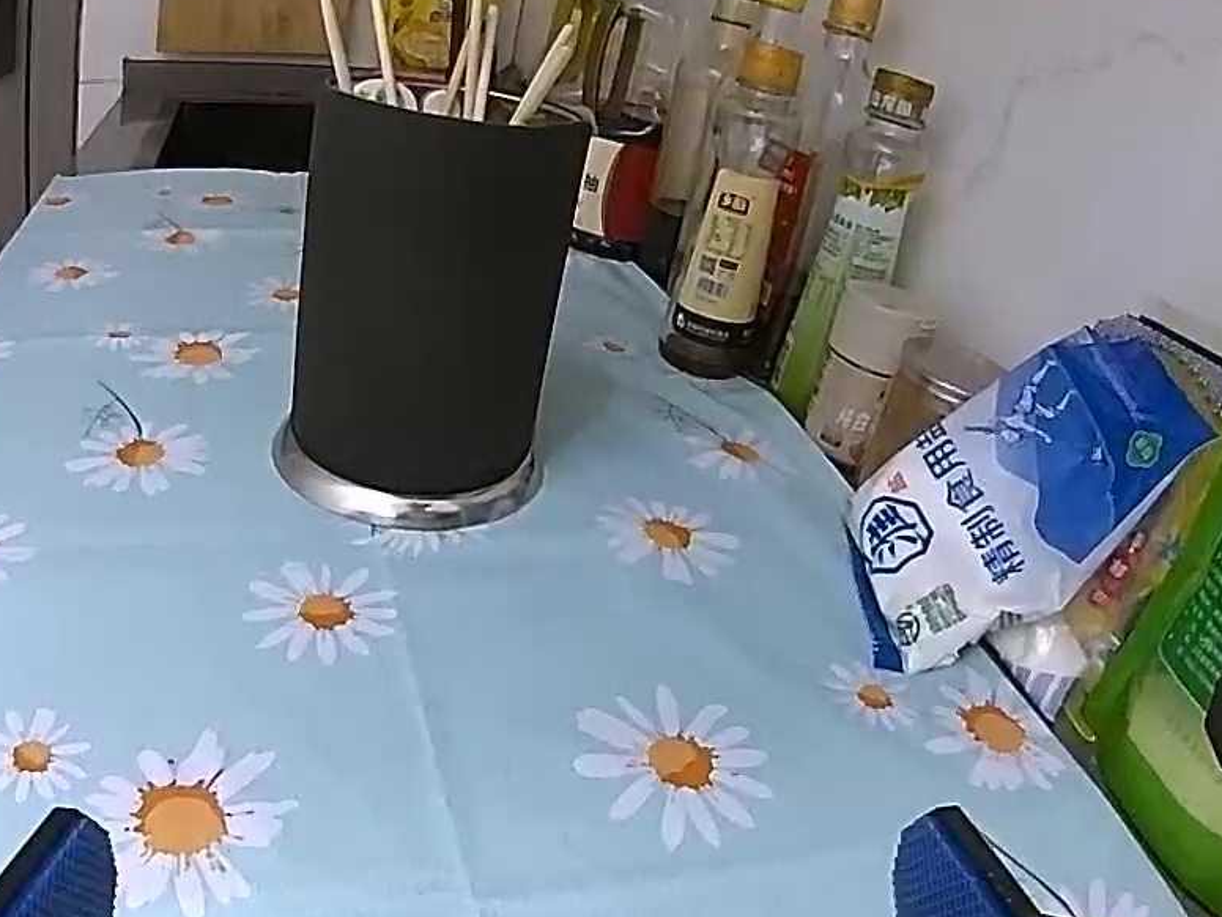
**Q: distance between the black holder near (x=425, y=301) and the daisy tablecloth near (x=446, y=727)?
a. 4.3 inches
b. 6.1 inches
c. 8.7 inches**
b.

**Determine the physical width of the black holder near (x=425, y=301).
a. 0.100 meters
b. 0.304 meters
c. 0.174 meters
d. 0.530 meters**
a.

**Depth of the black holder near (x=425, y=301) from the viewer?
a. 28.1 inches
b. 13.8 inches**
b.

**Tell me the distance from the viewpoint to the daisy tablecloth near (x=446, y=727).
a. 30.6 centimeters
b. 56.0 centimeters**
a.

